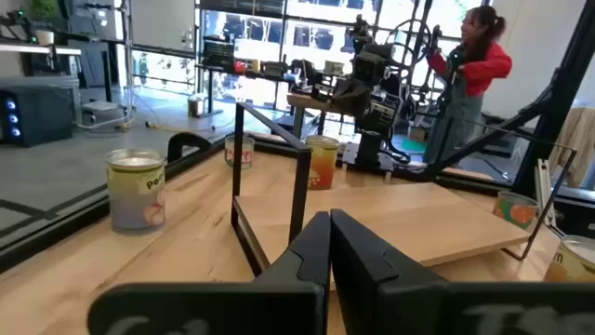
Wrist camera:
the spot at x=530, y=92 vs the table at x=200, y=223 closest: table at x=200, y=223
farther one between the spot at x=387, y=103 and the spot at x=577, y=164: spot at x=577, y=164
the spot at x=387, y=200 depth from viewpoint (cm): 49.6
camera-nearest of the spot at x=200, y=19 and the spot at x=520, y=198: spot at x=520, y=198
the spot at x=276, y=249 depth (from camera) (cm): 33.2
